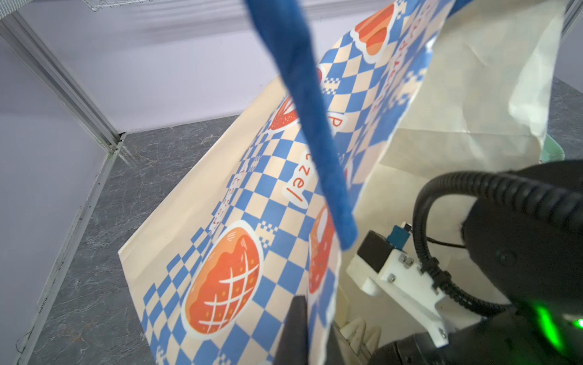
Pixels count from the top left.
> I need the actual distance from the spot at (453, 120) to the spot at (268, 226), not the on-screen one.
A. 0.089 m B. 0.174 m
B. 0.174 m
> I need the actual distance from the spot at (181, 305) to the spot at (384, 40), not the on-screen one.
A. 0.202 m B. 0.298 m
A. 0.202 m
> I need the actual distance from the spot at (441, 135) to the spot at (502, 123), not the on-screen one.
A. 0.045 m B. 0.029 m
A. 0.045 m
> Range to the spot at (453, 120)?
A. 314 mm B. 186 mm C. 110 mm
B. 186 mm
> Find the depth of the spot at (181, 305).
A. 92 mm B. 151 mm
B. 151 mm
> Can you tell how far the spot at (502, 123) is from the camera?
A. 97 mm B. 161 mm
B. 161 mm
